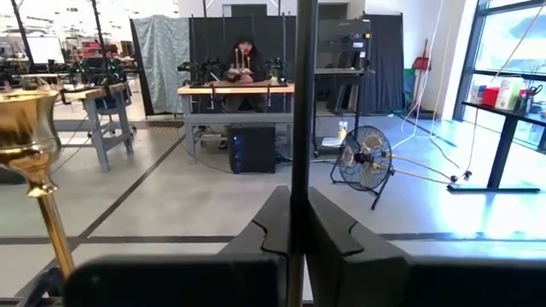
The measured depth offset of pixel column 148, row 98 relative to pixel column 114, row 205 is 2.74 m.
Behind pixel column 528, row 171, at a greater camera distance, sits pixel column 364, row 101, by 2.27 m.
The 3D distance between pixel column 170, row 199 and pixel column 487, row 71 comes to 4.62 m.
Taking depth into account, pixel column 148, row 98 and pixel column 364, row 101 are 3.94 m apart.
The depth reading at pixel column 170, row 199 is 2.35 m.
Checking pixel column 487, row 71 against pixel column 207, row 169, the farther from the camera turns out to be pixel column 487, row 71.
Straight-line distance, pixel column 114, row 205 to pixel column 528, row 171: 3.91 m.
